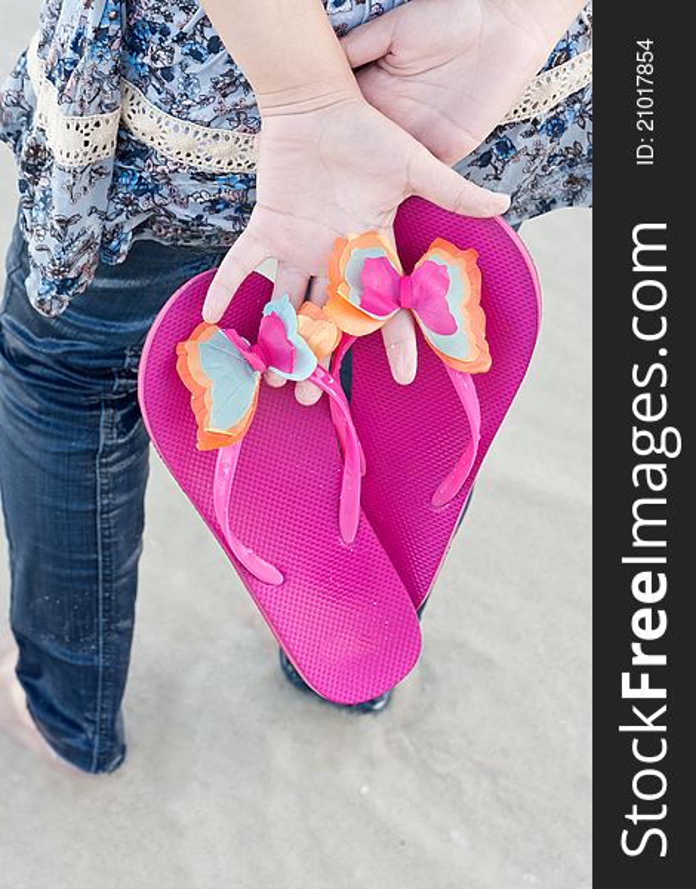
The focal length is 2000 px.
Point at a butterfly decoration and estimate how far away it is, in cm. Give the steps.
Pixel: (415, 292)
Endpoints: (329, 264), (484, 326)
Apparent size = √((484 − 329)² + (326 − 264)²) = 167 px
Actual size ≈ 8.6 cm
Depth = focal length × actual size / apparent size = 2000 × 8.6 / 167 = 103.0 cm
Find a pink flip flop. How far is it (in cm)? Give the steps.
Pixel: (279, 482)
Endpoints: (187, 283), (376, 695)
Apparent size = √((376 − 187)² + (695 − 283)²) = 453 px
Actual size ≈ 25.1 cm
Depth = focal length × actual size / apparent size = 2000 × 25.1 / 453 = 110.8 cm
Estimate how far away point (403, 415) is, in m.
1.119
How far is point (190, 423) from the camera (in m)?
1.057
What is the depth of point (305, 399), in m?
1.080
